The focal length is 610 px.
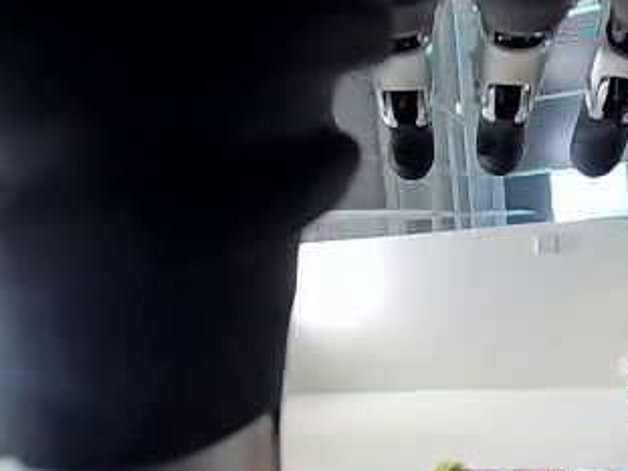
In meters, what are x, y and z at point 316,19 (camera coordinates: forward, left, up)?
(0.055, 0.000, 0.018)

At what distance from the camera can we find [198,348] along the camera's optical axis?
61 millimetres

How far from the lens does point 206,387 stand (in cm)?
6.2

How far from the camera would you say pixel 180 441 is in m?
0.06

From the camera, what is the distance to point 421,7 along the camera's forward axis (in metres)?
0.11

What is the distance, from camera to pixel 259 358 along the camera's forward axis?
2.55 inches

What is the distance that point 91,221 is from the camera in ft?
0.18

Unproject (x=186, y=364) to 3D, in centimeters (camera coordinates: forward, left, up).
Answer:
(6.1, 1.2, -1.3)

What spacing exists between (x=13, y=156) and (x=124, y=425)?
2.6cm

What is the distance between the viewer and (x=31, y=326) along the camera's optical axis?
0.06 m

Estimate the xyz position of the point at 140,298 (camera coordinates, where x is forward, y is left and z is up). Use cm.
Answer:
(5.7, 1.5, -0.6)

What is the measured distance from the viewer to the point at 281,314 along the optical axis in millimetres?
66

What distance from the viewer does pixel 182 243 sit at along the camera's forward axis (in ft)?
0.19
